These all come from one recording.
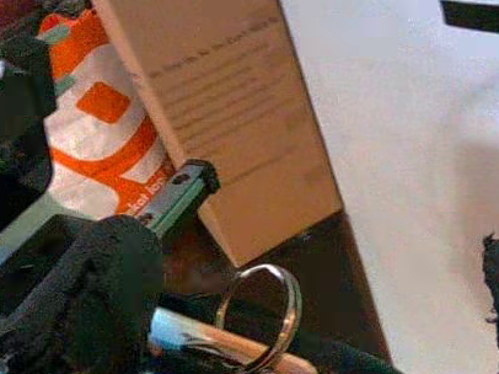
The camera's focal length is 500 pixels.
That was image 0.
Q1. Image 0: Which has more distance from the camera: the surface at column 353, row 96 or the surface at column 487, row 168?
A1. The surface at column 353, row 96

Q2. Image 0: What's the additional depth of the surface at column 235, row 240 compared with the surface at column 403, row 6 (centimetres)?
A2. ~27.5 centimetres

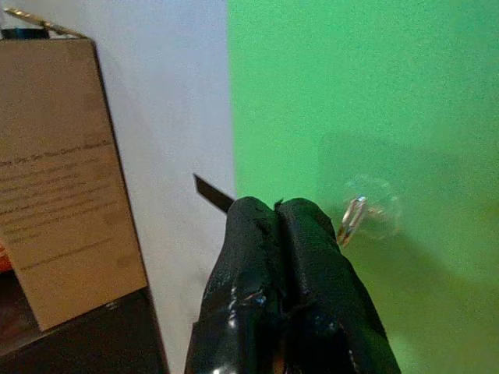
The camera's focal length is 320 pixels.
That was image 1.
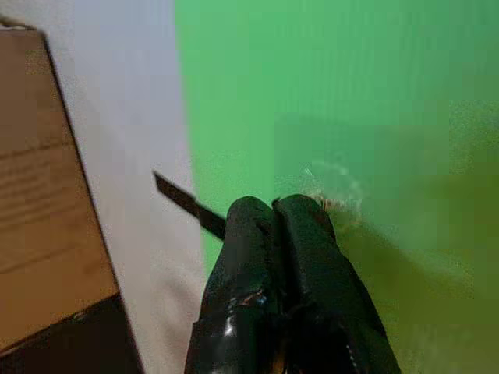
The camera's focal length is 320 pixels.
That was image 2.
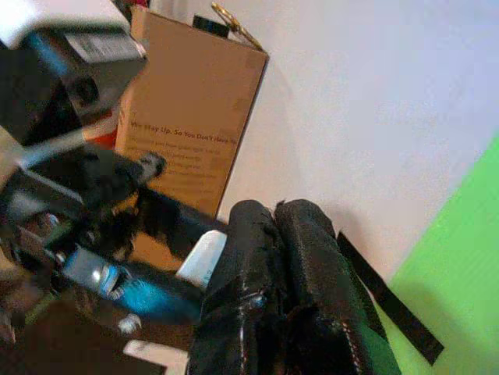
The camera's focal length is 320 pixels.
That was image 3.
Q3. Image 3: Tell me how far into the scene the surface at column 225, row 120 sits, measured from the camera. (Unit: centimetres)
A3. ~48.8 centimetres

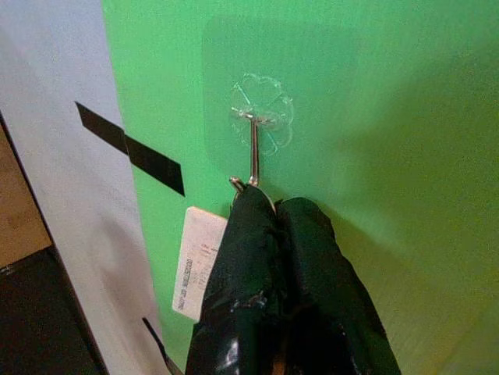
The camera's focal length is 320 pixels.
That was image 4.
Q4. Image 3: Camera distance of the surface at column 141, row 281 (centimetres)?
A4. ~9.8 centimetres

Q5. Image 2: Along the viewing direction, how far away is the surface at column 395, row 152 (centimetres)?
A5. ~9.0 centimetres

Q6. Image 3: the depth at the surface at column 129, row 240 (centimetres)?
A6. ~15.9 centimetres

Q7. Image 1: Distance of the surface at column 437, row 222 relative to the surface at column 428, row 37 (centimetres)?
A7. ~5.8 centimetres

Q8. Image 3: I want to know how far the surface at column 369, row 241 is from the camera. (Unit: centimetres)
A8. ~27.5 centimetres

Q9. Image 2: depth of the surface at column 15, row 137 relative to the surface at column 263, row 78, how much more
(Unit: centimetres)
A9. ~27.9 centimetres

